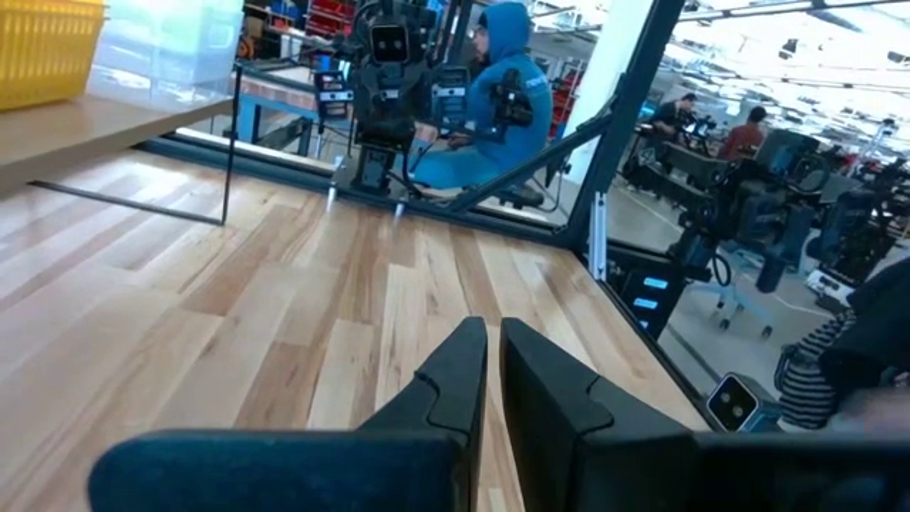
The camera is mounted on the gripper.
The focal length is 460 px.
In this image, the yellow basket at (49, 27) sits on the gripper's left.
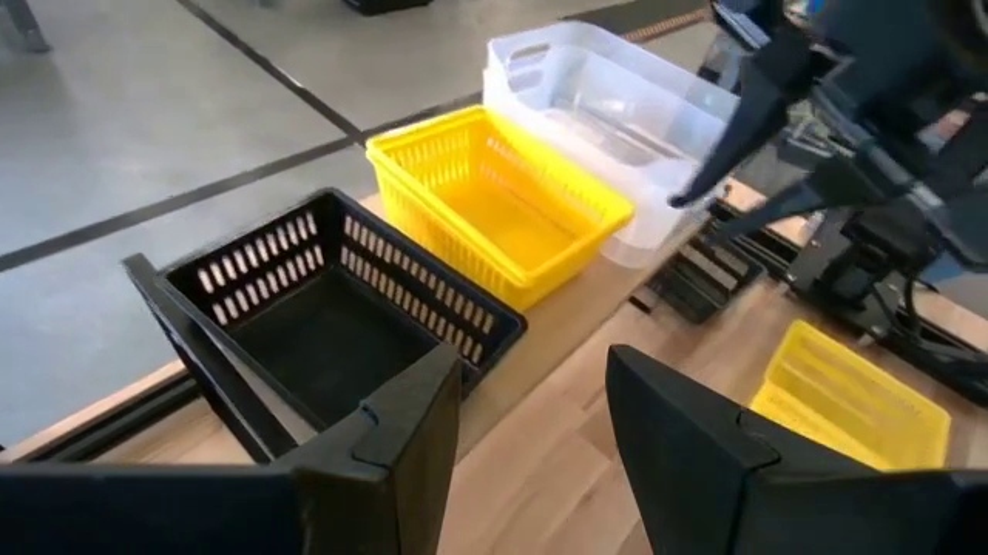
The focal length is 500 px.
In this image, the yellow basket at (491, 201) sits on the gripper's left.
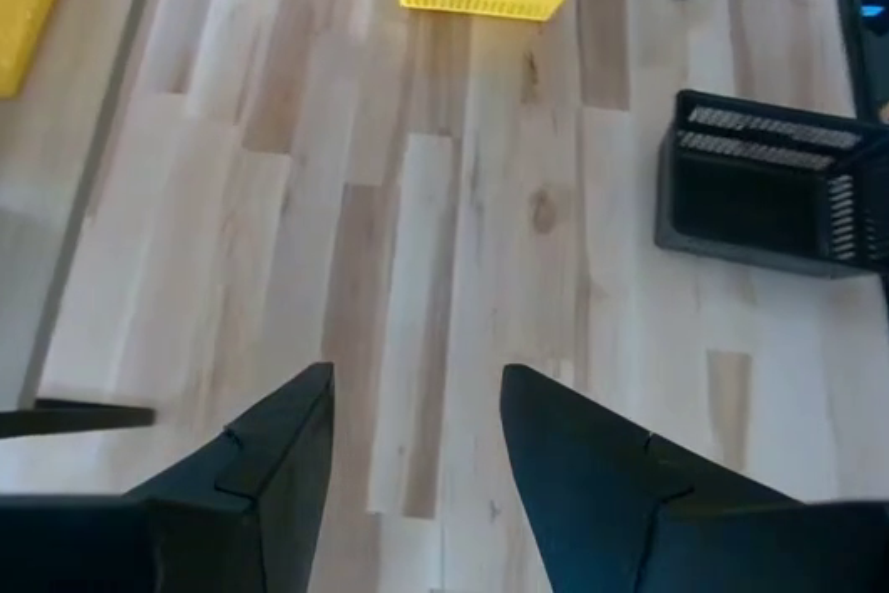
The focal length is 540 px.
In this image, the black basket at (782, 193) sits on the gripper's right.
